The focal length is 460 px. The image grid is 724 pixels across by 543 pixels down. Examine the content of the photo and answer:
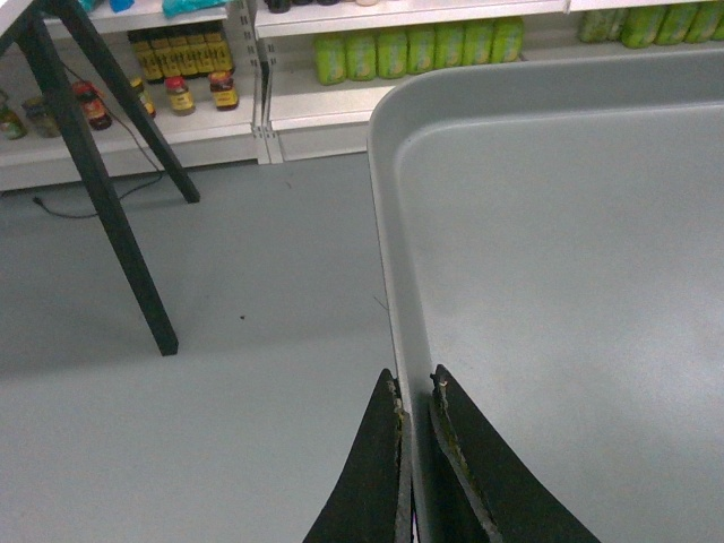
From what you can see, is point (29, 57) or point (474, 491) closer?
point (474, 491)

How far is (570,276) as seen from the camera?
124 millimetres

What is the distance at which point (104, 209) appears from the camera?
88.5 centimetres

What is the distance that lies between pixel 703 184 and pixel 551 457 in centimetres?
10.2

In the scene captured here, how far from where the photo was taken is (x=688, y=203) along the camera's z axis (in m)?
0.14

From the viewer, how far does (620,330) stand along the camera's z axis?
0.11 meters

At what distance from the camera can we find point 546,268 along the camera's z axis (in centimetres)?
12.6

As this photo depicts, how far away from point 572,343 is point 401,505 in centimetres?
6.7

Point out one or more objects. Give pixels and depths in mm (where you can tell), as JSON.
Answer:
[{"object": "silver tray", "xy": [566, 248], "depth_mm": 129}, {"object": "grey floor", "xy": [248, 225]}]

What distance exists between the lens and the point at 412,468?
8.1 cm

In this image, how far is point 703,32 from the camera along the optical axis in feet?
5.07

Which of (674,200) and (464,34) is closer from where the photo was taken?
(674,200)

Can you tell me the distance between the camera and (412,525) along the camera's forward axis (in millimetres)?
81

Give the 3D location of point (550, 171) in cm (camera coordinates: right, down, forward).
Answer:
(5.8, -3.5, 14.6)

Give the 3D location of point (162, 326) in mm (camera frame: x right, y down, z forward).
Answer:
(-476, 107, 1051)

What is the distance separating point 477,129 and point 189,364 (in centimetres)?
105.8

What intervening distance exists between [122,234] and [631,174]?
0.97m

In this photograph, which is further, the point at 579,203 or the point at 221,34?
the point at 221,34
